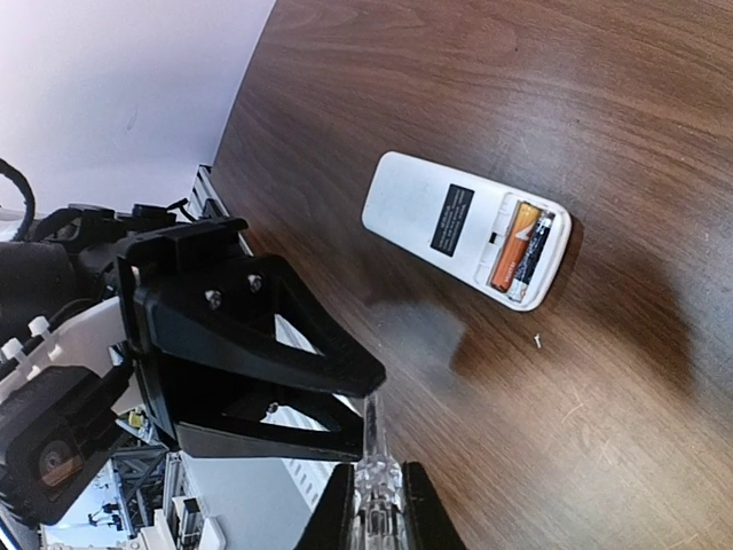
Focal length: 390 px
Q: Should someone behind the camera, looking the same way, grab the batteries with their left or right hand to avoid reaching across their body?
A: right
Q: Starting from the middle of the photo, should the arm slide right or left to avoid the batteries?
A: left
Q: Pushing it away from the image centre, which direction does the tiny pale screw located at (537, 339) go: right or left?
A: right
